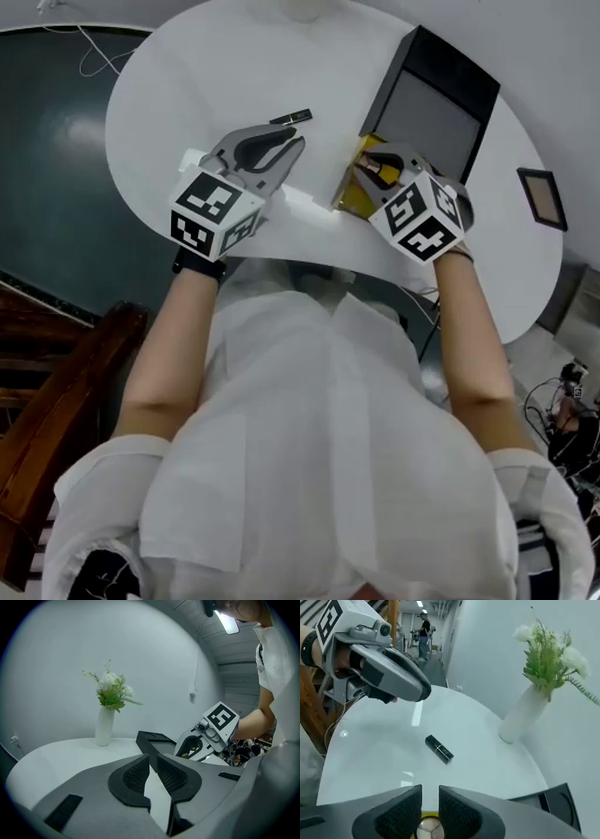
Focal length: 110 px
### From where the camera stands, is the black lipstick @ [439, 749] or the round compact @ [431, 834] closer?
(1) the round compact
(2) the black lipstick
1

### From where the camera stands, is pixel [435, 668] or pixel [335, 699] closer?
(1) pixel [335, 699]
(2) pixel [435, 668]
1

### From where the camera stands, is pixel [392, 689] or pixel [343, 764] closer?
(1) pixel [392, 689]
(2) pixel [343, 764]
1

### Does pixel [384, 744] sit beyond the 0.3 m mark from the camera?
(1) Yes
(2) No
2

### distance camera pixel [536, 709]
(1) 0.123 m
(2) 0.254 m
2

### Range to pixel [451, 764]?
(1) 0.097 m
(2) 0.234 m
(3) 0.062 m
(4) 0.150 m
2

### Checking: how far is the round compact @ [431, 834] from pixel [384, 744]?
(1) 0.199 m
(2) 0.298 m
1

### Straight-line distance, pixel [435, 668] to the black lipstick @ [439, 749]?
(1) 6.163 m
(2) 3.157 m
2

